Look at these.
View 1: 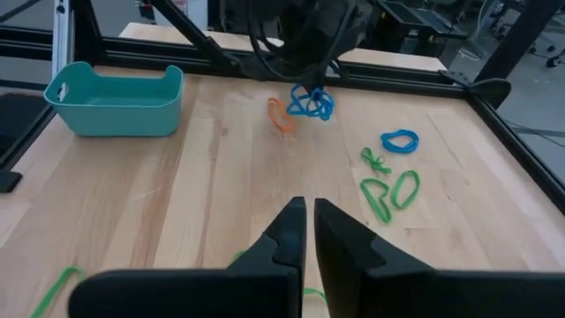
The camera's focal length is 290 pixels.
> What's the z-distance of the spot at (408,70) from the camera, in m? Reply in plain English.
Roughly 0.606 metres.
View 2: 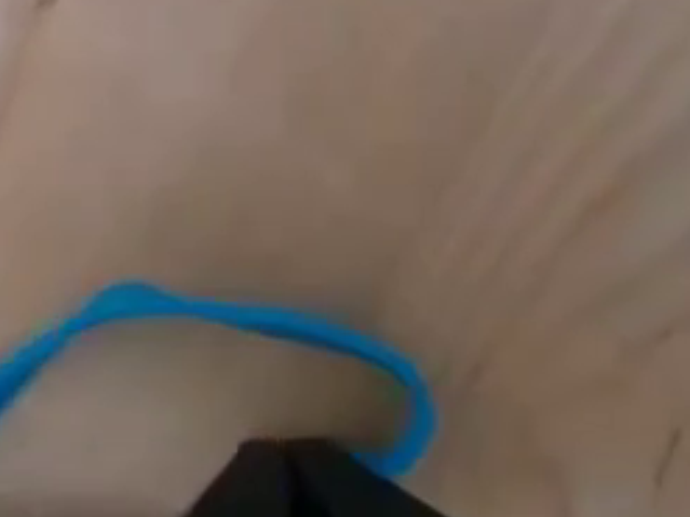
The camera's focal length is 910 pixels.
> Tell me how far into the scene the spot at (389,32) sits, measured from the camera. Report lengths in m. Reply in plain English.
0.091 metres or so.
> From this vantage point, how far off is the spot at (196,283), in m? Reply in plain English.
Estimated at 0.098 metres.
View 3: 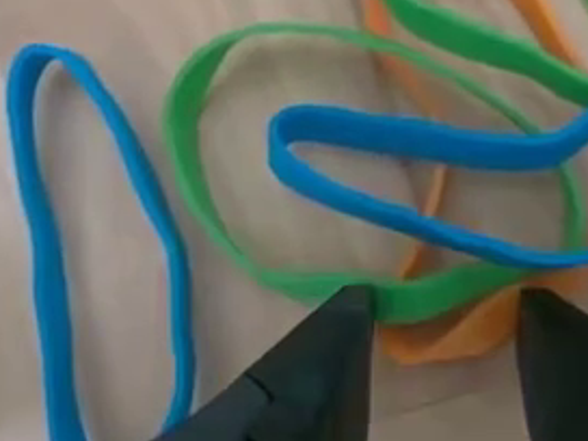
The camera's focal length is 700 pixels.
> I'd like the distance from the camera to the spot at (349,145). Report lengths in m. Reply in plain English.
About 0.104 metres from the camera.
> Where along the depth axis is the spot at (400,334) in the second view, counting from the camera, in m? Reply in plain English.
The camera is 0.099 metres from the spot at (400,334) in the second view.
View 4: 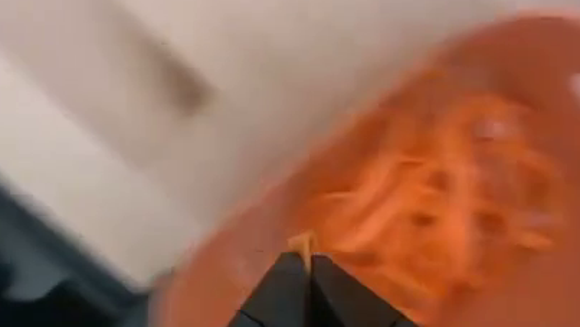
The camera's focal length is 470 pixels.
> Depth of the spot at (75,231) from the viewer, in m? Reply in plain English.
Maybe 0.199 metres.
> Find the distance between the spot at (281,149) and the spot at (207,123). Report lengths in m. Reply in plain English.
My estimate is 0.031 metres.
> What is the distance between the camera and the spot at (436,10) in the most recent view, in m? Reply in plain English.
The spot at (436,10) in the most recent view sits about 0.173 metres away.
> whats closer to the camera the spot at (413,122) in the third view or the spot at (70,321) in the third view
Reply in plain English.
The spot at (413,122) in the third view is closer.
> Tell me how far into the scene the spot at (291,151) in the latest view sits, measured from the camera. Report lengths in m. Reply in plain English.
Somewhere near 0.187 metres.
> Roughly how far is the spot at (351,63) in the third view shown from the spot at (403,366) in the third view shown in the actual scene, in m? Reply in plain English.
Roughly 0.046 metres.
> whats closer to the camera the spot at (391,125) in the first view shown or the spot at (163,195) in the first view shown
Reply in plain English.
The spot at (163,195) in the first view shown, by the look of it.
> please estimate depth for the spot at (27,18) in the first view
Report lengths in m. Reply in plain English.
2.072 metres, roughly.
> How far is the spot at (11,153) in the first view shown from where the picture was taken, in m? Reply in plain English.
0.340 metres or so.
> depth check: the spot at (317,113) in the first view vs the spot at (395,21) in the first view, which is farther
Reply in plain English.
Probably the spot at (395,21) in the first view.
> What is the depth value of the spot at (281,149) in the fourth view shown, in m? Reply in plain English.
I'd estimate 0.187 metres.
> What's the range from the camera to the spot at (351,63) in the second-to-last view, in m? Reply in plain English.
I'd say 0.105 metres.
